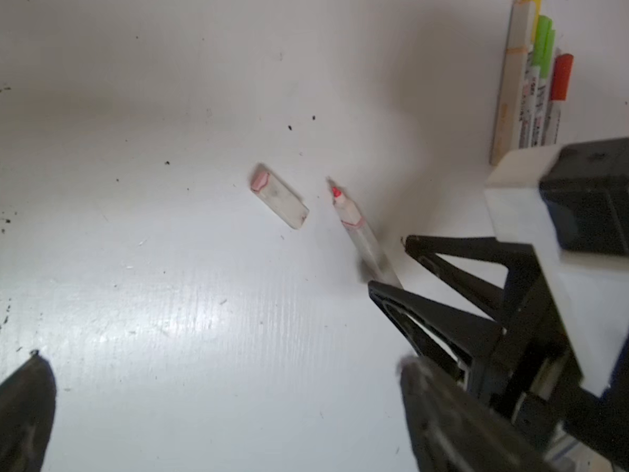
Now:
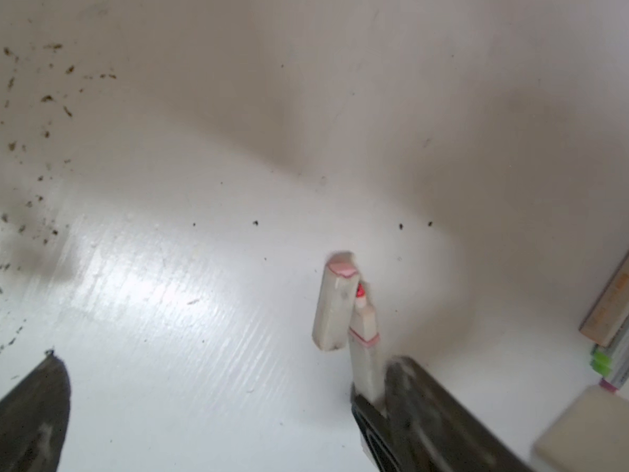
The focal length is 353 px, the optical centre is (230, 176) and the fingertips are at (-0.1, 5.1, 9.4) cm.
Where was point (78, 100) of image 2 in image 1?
out of view
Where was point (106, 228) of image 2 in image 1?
[48, 205]
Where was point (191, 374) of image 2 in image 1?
[167, 300]
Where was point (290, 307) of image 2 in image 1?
[228, 221]
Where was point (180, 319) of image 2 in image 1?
[137, 259]
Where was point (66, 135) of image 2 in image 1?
out of view
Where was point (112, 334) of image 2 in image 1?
[86, 287]
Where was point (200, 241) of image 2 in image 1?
[129, 191]
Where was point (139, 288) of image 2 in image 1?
[93, 243]
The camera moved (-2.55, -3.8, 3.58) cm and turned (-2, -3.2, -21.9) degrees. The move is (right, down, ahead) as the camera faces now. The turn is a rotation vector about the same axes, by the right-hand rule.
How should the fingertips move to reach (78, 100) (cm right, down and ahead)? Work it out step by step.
Match in image 1: out of view, so can't triangulate
Depth by eye ≈ 10.4 cm
Right of the camera = (x − centre x) × depth / focal length = (78 − 230) × 10.4 / 353 = -4.5 cm
Down from the camera = (y − centre y) × depth / focal length = (100 − 176) × 10.4 / 353 = -2.2 cm
From the fingertips = (right, down, depth) − fingertips = (-4.5, -2.2, 10.4) − (-0.1, 5.1, 9.4) = (-4.4, -7.3, 1.0) cm
Between the fingers? no
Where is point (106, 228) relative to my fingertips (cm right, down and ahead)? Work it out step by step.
Match in image 1: (48, 205)
Lens distortion: small
Corrected for the turn = (48, 205) rotated by (2, 3.2, 21.9) degrees = (76, 128)
Parallax in y = 128 − 228 = -100 px
Pixels from centre = 128 − 176 = -48 px
Depth = (focal length × move down − pixels from centre × move ahead) / parallax = (353 × (-3.8) − (-48) × 3.58) / (-100) = (-1341.4 − (-171.84)) / (-100) = -1169.56 / (-100) = 11.7 cm
Right of the camera = (x − centre x) × depth / focal length = (106 − 230) × 11.7 / 353 = -4.1 cm
Down from the camera = (y − centre y) × depth / focal length = (228 − 176) × 11.7 / 353 = 1.7 cm
From the fingertips = (right, down, depth) − fingertips = (-4.1, 1.7, 11.7) − (-0.1, 5.1, 9.4) = (-4.0, -3.4, 2.3) cm
Between the fingers? no
